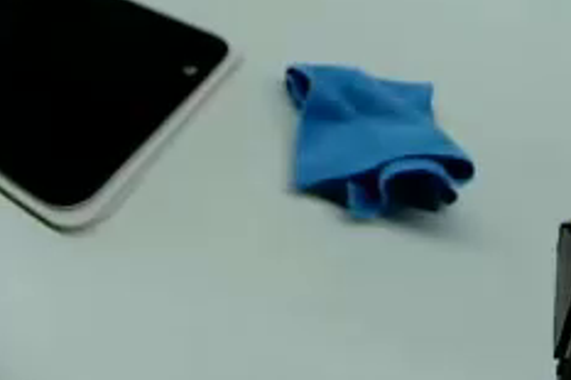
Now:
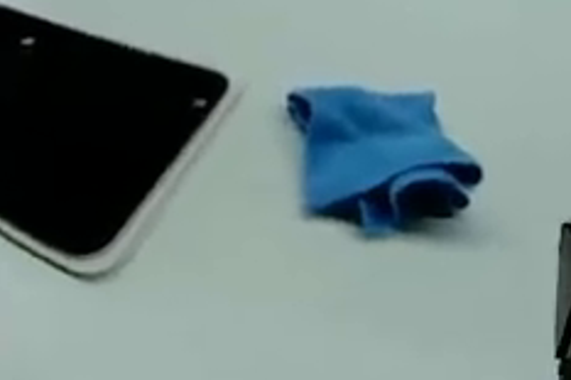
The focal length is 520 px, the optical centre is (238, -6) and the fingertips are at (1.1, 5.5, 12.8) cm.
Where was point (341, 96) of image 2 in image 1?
[340, 76]
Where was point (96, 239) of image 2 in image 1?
[79, 191]
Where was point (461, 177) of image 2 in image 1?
[452, 171]
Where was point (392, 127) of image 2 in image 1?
[387, 113]
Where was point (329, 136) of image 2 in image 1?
[324, 114]
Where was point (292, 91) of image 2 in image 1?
[292, 66]
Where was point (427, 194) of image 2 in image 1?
[416, 185]
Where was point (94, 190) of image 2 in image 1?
[80, 142]
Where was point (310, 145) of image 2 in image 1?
[303, 122]
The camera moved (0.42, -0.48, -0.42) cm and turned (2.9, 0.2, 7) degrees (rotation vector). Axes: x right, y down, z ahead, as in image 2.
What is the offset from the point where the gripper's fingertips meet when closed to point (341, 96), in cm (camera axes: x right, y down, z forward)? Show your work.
In image 1: (340, 76)
Lens distortion: too large to triangulate
Depth ≈ 29.1 cm
Right of the camera ≈ 5.9 cm
Down from the camera ≈ 5.9 cm
Offset = (right, down, depth) - fingertips = (5.9, 5.9, 29.1) - (1.1, 5.5, 12.8) = (4.8, 0.4, 16.3) cm
Between the fingers? no
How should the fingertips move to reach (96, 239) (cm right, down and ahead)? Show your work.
In image 1: (79, 191)
Lens distortion: too large to triangulate
Depth ≈ 20.9 cm
Right of the camera ≈ -6.4 cm
Down from the camera ≈ 11.0 cm
Offset = (right, down, depth) - fingertips = (-6.4, 11.0, 20.9) - (1.1, 5.5, 12.8) = (-7.5, 5.5, 8.1) cm
Between the fingers? no
